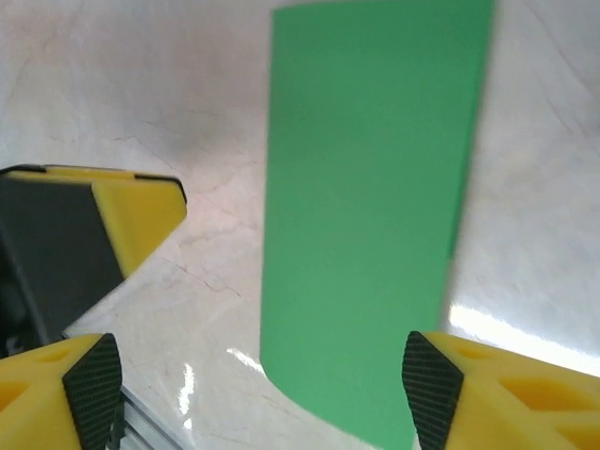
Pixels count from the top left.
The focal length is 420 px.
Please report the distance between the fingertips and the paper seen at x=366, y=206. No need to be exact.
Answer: Approximately 116mm.
